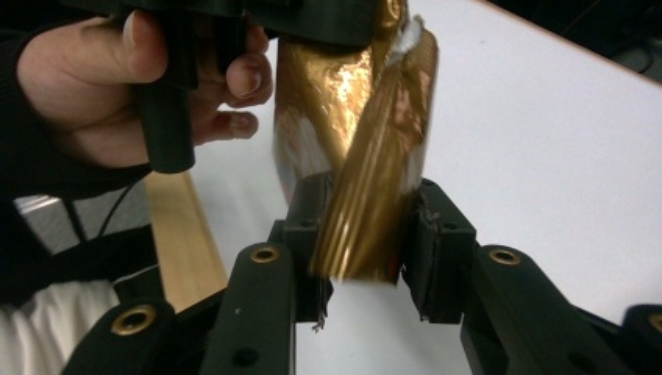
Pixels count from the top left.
Input: Estimate the camera's range to pixel column 377, row 19. Tell me briefly.
Output: About 3.3 inches from the camera.
Input: Estimate the camera's range to pixel column 56, row 336. Tell me briefly.
Output: About 11.1 inches from the camera.
Input: Estimate the camera's range to the wrapper @ column 367, row 157. Tell me briefly.
Output: About 2.9 inches from the camera.
Input: Estimate the camera's range to pixel column 97, row 167. Tell me briefly.
Output: About 7.1 inches from the camera.
Input: Estimate the camera's range to pixel column 526, row 42. Tell me briefly.
Output: About 17.9 inches from the camera.
Input: Estimate the camera's range to pixel column 433, row 233. Tell me briefly.
Output: About 3.0 inches from the camera.
Input: how far away is pixel column 121, row 91 from the camera in this shot
Answer in a sentence.
Output: It's 6.1 inches away.
Input: Can you measure the wrapper @ column 367, row 157 to pixel column 526, row 42? Tell me briefly.
Output: Just about 19.6 inches.
